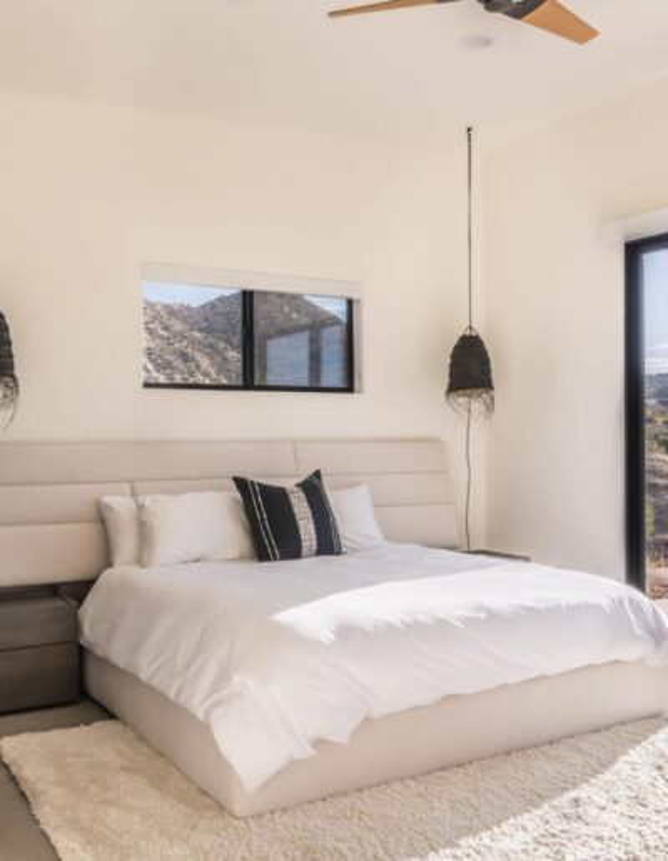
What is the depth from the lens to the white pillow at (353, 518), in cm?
460.9
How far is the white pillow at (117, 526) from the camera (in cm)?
425.0
